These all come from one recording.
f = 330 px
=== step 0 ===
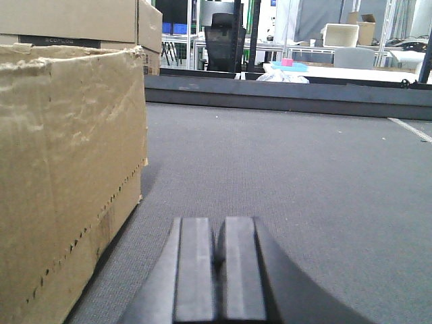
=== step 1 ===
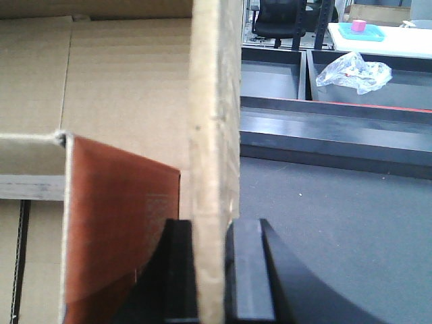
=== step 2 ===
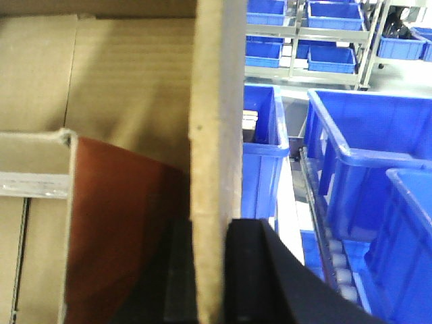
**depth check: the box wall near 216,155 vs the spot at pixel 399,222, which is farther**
spot at pixel 399,222

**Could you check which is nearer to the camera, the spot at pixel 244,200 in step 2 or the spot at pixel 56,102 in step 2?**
spot at pixel 56,102 in step 2

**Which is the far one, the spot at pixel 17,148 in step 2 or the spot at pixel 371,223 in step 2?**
spot at pixel 371,223 in step 2

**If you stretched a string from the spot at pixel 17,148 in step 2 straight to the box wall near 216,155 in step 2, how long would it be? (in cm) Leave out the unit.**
12.5

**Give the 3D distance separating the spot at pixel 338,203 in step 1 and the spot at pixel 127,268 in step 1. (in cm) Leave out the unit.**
64.9

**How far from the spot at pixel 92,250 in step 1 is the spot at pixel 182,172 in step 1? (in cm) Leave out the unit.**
16.5

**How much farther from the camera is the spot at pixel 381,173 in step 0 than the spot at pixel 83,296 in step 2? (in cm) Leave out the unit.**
45.0

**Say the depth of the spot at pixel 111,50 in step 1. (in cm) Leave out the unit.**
29.7

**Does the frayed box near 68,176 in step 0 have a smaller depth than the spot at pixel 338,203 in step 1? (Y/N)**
Y.

